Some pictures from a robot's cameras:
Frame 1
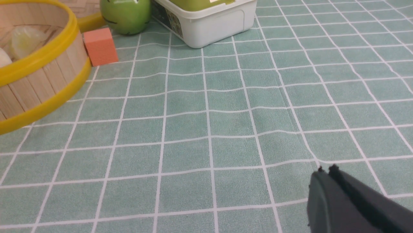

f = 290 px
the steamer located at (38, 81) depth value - 31.5 centimetres
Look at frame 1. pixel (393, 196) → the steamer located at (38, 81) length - 35.9 centimetres
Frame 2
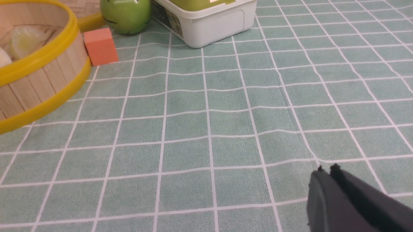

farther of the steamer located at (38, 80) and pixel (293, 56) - pixel (293, 56)
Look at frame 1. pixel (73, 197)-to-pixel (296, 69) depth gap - 13.3 centimetres
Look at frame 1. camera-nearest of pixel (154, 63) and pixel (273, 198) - pixel (273, 198)
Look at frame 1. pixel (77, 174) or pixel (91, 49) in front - pixel (77, 174)
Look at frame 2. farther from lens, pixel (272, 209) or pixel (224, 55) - pixel (224, 55)
